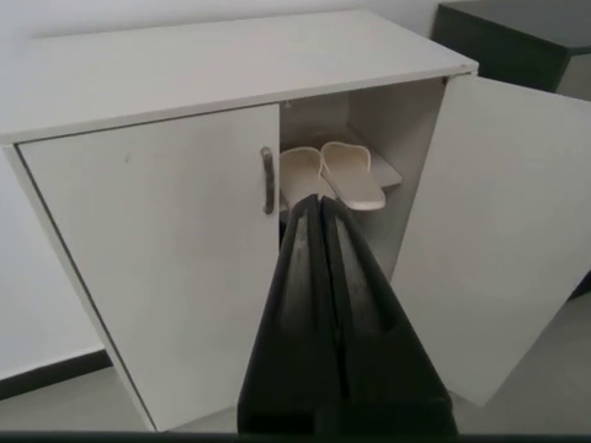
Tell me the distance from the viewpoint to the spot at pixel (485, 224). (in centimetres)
62.6 cm, roughly.

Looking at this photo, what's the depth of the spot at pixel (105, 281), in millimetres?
Roughly 488 mm from the viewpoint.

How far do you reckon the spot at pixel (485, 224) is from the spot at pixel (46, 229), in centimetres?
58.8 cm or so.

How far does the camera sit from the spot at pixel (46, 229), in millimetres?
The depth is 407 mm.

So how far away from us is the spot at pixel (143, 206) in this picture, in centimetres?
44.7 cm, roughly.

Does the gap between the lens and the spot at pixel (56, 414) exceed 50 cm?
yep

